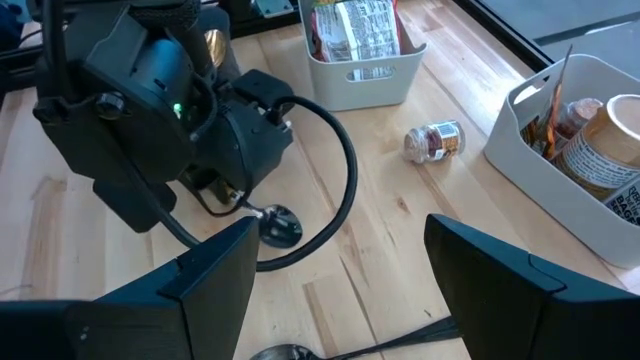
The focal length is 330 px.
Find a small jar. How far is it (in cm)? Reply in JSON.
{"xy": [434, 141], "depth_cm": 34.9}
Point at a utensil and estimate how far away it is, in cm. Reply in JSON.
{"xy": [441, 330], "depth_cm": 27.7}
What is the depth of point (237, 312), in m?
0.087
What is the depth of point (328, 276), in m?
0.308
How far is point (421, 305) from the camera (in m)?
0.290
